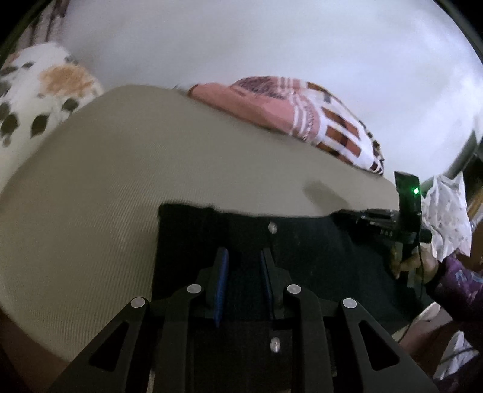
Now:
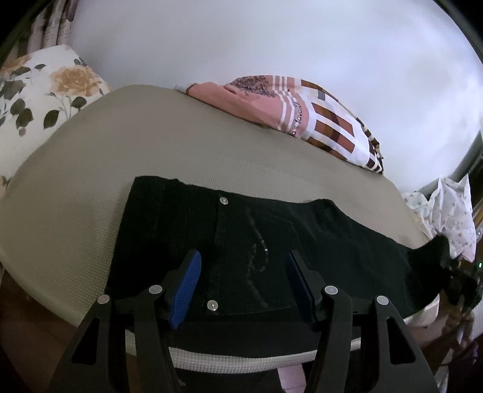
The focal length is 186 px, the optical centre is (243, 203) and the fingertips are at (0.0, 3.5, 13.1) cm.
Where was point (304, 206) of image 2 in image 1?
[331, 220]
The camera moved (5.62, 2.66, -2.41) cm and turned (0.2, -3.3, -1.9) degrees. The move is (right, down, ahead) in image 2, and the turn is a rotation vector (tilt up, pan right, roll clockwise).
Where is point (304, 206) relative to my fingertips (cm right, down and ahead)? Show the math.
Same point in image 1: (331, 220)
Lens distortion: too large to triangulate
Depth by eye: about 29.9 cm
Right of the camera: about 10.3 cm
Down from the camera: about 0.5 cm
Offset = (right, down, depth) - fingertips = (10.3, 0.5, 29.9) - (0.0, 3.5, 13.1) = (10.3, -3.0, 16.8) cm
If I closed now, would that point be between the fingertips? no
